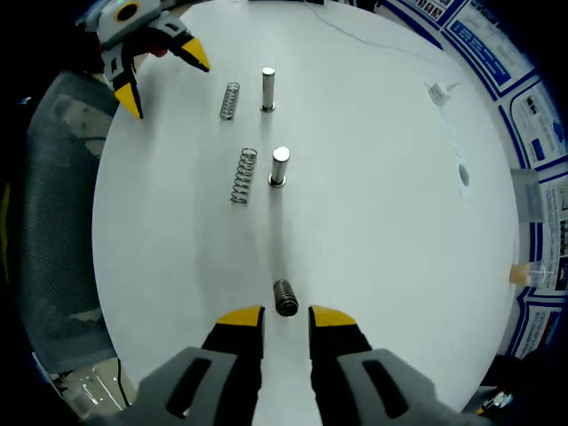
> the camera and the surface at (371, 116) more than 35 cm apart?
No
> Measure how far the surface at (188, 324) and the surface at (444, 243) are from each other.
About 33.7 cm apart.
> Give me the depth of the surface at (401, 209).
That's 19.1 cm.
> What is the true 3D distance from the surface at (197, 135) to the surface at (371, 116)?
That's roughly 21.6 cm.
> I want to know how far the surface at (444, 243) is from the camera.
The surface at (444, 243) sits about 19.6 cm away.
